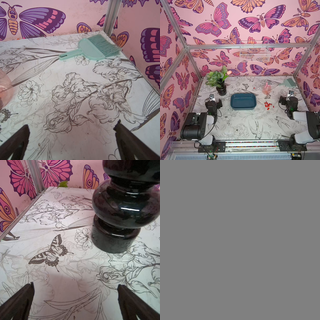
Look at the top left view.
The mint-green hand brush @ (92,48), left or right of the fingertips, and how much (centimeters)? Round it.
6 centimeters to the right.
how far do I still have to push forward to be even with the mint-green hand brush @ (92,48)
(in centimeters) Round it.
25 centimeters.
